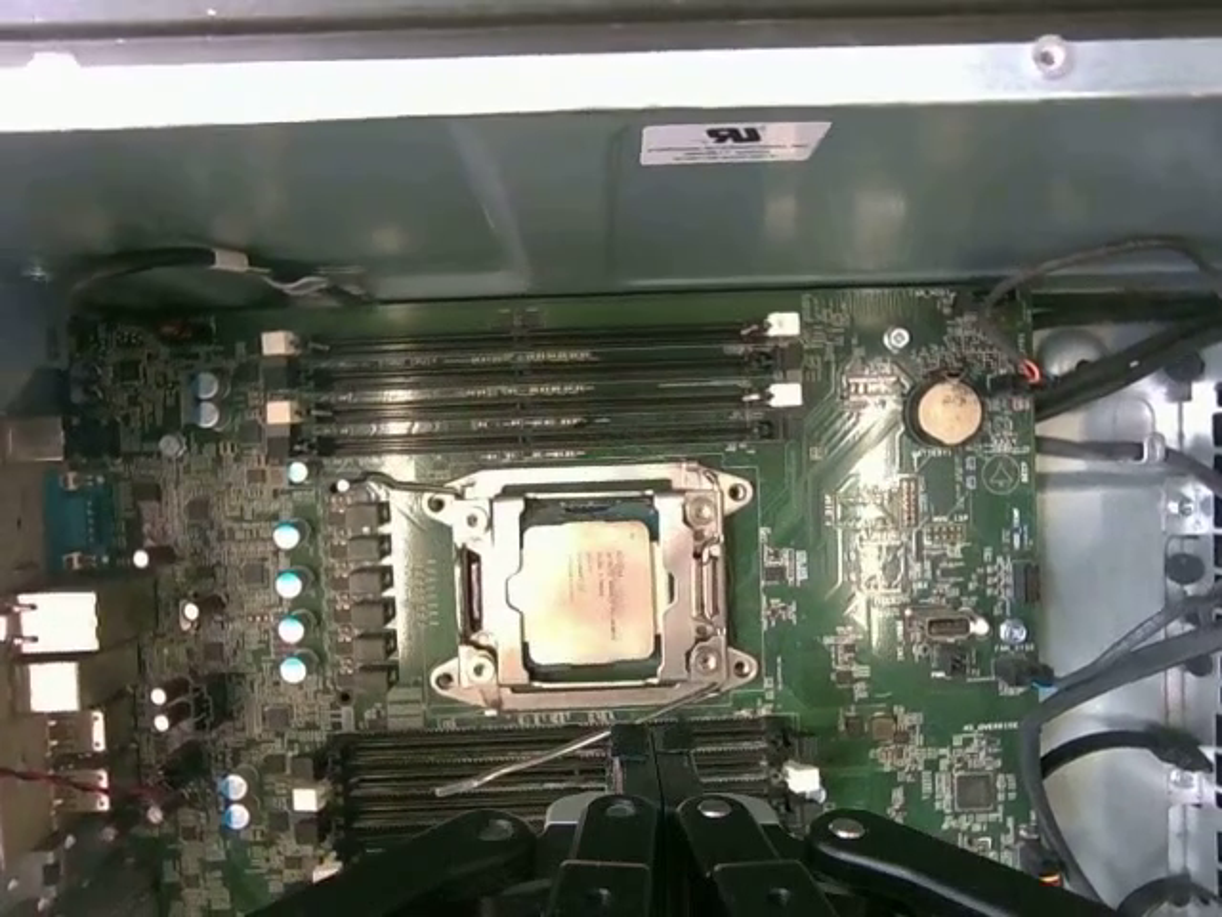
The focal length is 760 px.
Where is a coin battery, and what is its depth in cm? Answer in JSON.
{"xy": [938, 409], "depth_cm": 23.3}
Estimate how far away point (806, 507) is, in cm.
23.9
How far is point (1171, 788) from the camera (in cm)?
25.7
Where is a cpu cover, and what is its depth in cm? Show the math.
Position in the image: (491, 598)
Edge pixels: (456, 593), (723, 583)
Apparent size = √((723 - 456)² + (593 - 583)²) = 267 px
Real size ≈ 8.2 cm
Depth = focal length · real size / apparent size = 760 · 8.2 / 267 = 23.3 cm
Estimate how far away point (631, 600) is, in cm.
23.1
